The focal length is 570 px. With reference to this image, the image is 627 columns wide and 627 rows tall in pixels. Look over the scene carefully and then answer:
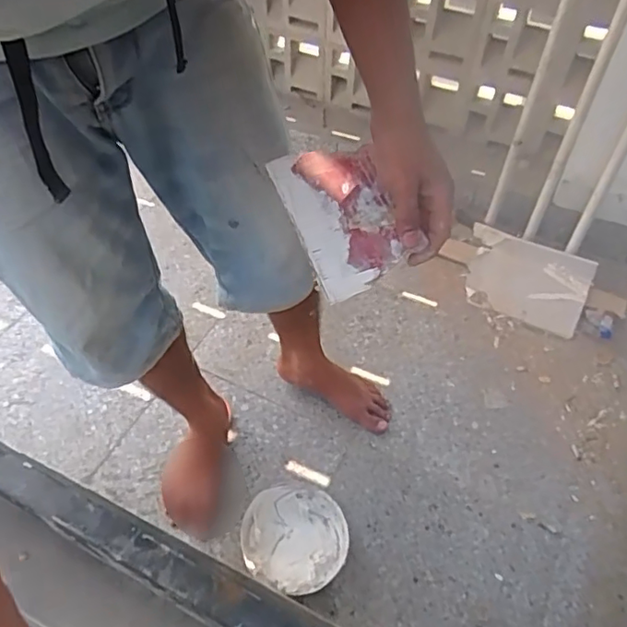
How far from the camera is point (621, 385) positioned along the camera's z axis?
115.4 cm

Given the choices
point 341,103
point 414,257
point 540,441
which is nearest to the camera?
point 414,257

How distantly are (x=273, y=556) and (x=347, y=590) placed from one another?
130mm

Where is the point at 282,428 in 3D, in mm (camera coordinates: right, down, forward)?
(-60, 222, 1101)

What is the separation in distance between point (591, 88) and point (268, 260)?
0.851m

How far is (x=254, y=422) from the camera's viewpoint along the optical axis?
1098 millimetres

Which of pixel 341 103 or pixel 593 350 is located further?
pixel 341 103

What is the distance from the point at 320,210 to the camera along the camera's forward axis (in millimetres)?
576

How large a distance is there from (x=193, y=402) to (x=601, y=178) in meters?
0.980

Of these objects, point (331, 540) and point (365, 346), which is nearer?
point (331, 540)

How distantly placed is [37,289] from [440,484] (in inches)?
29.41

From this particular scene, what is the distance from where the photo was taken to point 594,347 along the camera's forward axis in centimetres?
121.6

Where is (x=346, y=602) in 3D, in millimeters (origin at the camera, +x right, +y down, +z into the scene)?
(52, 458, 900)

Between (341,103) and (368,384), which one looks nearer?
(368,384)

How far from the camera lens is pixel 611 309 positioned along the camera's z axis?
1.242m

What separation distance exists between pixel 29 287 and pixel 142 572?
323 millimetres

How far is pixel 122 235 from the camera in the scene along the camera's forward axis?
675 mm

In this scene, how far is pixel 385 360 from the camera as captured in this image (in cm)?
120.1

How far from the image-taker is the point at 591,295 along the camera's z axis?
1.288 meters

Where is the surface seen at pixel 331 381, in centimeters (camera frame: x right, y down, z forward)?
(3.4, 12.8, 107.0)

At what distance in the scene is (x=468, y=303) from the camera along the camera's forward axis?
4.223 feet

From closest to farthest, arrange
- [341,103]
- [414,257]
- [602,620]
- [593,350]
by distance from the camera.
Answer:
[414,257] < [602,620] < [593,350] < [341,103]

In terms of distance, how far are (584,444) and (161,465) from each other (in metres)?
0.791
